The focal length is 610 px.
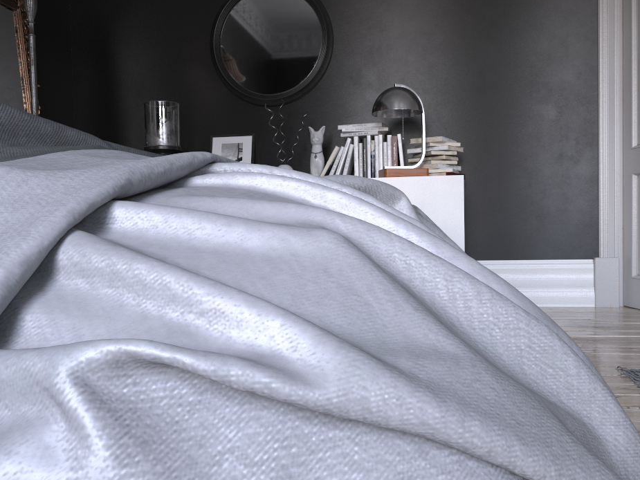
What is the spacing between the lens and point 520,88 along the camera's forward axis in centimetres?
424

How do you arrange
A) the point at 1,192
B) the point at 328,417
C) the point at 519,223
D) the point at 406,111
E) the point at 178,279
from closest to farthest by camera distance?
the point at 328,417 → the point at 178,279 → the point at 1,192 → the point at 406,111 → the point at 519,223

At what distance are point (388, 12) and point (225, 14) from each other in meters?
1.19

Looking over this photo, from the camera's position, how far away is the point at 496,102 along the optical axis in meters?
4.27

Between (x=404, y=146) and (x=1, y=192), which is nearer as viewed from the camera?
(x=1, y=192)

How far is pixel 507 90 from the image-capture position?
13.9ft

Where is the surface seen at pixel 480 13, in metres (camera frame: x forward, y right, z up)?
(4.27, 1.12, 1.58)

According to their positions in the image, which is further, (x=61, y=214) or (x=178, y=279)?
(x=61, y=214)

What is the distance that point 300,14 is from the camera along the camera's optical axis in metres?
4.46

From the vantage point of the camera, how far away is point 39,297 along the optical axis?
565 mm

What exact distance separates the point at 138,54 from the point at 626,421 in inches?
183

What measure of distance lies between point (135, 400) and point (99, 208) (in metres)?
0.28

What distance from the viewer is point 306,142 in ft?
14.8

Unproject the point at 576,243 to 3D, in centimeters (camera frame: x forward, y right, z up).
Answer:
(420, 177, -2)

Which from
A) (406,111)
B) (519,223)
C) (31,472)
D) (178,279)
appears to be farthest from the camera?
(519,223)

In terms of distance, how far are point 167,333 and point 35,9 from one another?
334 cm

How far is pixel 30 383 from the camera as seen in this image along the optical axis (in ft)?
1.48

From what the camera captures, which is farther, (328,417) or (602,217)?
(602,217)

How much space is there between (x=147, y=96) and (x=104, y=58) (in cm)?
46

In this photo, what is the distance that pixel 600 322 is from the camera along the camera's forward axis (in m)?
3.53

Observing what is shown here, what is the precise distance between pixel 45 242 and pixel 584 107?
4.24 meters

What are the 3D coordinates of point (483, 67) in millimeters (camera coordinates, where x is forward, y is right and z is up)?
(4275, 1144, 1204)

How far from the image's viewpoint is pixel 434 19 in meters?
4.33
